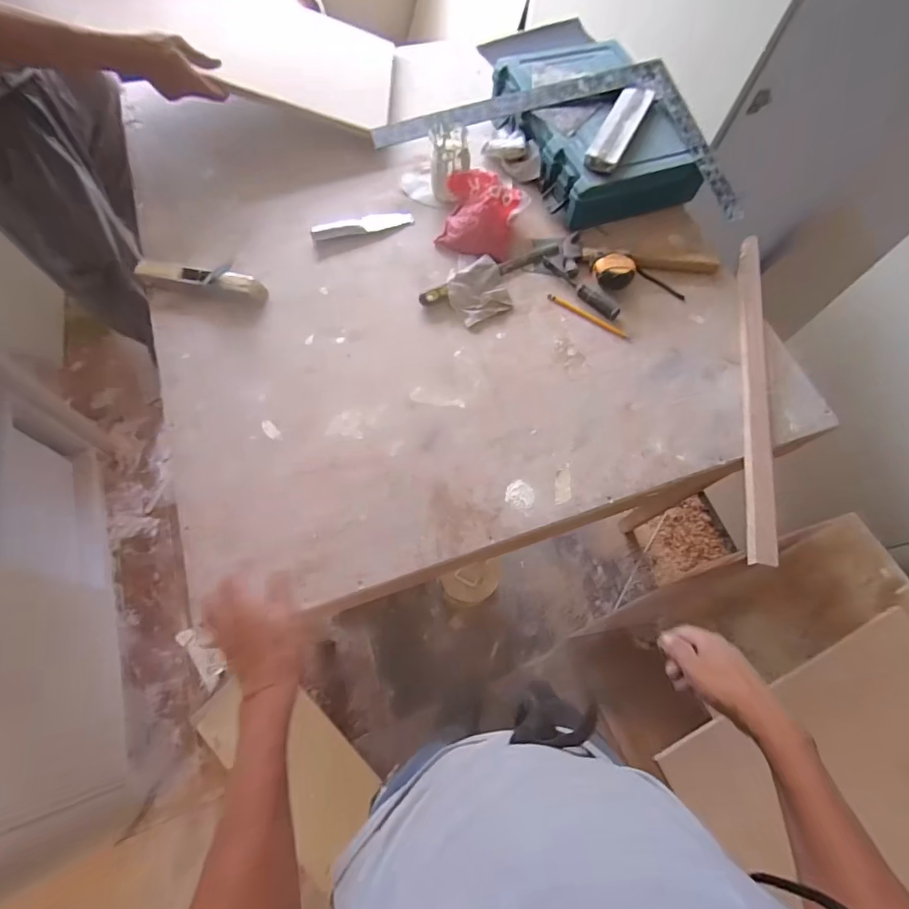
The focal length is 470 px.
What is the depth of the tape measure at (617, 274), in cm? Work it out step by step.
Edges: (592, 271), (637, 271)
True span ≈ 8.2 cm
Span in pixels = 637 − 592 = 45 px
Depth = focal length × true span / span in pixels = 470 × 8.2 / 45 = 85.6 cm
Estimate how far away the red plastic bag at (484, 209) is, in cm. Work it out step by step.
Edges: (490, 171), (472, 256)
True span ≈ 16.1 cm
Span in pixels = √((490 − 472)² + (256 − 171)²) = 87 px
Depth = focal length × true span / span in pixels = 470 × 16.1 / 87 = 87.0 cm
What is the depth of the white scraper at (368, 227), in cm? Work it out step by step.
Edges: (310, 232), (414, 219)
True span ≈ 20.0 cm
Span in pixels = √((414 − 310)² + (232 − 219)²) = 105 px
Depth = focal length × true span / span in pixels = 470 × 20.0 / 105 = 89.5 cm
